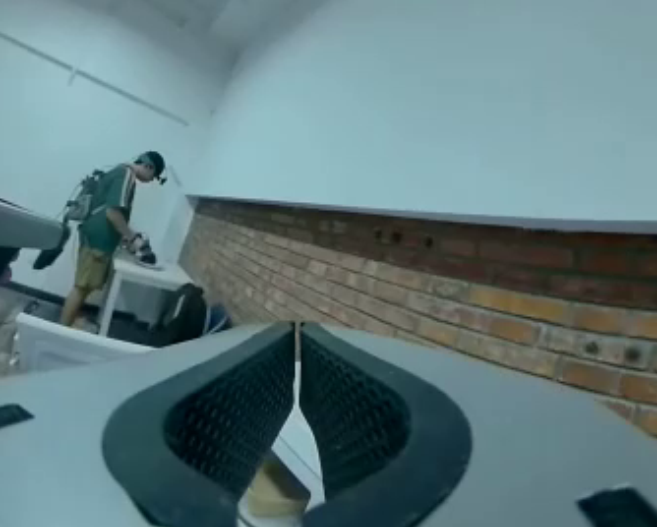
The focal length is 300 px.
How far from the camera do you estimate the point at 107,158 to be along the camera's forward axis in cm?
216.8

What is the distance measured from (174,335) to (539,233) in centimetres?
159.1

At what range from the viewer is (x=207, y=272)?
205.7cm

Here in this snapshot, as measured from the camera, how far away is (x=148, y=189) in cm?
246.6

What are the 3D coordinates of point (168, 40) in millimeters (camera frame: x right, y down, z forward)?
(-1623, -2134, 2146)

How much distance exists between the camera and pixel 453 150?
2.273 feet

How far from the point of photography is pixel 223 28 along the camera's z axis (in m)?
2.221

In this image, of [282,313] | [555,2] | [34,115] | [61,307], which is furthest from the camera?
[61,307]

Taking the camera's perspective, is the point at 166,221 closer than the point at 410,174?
No

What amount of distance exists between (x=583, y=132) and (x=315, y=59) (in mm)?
1330

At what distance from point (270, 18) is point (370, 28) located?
5.519ft

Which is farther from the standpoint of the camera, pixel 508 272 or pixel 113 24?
pixel 113 24

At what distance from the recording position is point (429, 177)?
2.411 feet

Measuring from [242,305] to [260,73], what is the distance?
1.692 m

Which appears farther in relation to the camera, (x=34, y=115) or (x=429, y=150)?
(x=34, y=115)

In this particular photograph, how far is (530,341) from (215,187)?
6.375ft

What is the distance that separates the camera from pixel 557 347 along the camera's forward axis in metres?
0.579

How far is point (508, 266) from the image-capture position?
685 millimetres

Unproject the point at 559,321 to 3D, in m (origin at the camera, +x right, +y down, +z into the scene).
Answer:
(0.493, 0.152, 0.584)

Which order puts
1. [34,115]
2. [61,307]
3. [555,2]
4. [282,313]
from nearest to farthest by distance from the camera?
[555,2] → [282,313] → [34,115] → [61,307]

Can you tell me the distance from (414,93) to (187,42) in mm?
2817

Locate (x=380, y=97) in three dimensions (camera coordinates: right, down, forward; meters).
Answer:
(0.192, -0.565, 0.916)

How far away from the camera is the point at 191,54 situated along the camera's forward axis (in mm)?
2328
